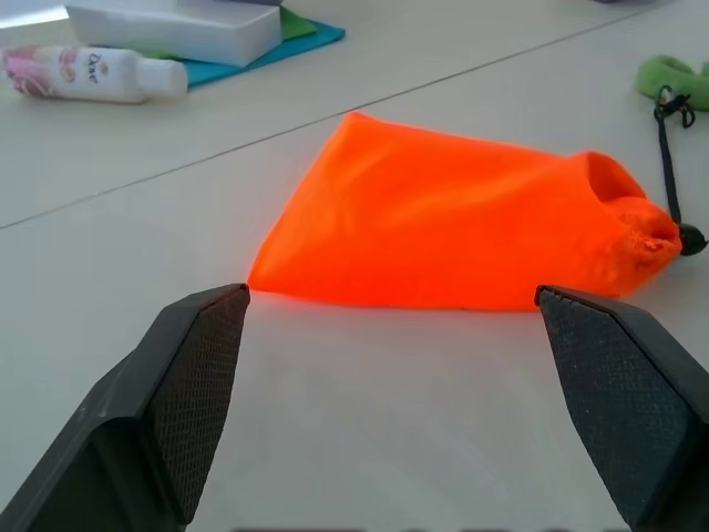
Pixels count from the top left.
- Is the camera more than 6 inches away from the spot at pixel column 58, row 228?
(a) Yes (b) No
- a
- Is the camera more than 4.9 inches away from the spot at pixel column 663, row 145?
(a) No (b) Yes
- b
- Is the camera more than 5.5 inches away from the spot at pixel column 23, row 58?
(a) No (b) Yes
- b
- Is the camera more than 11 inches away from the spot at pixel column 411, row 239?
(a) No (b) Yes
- a
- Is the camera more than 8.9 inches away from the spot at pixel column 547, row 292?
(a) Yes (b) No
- b
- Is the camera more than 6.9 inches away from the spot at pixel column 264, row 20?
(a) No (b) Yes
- b
